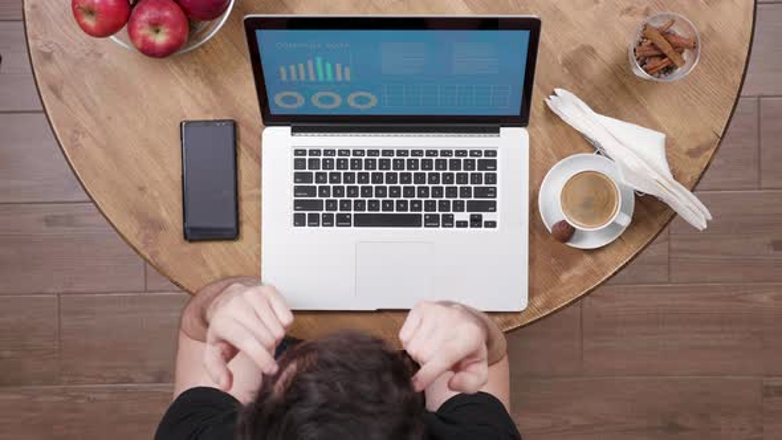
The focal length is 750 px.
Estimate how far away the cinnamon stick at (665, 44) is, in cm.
110.2
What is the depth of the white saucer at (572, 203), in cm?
112.9
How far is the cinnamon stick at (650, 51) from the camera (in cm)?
111.6
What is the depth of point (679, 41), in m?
1.102
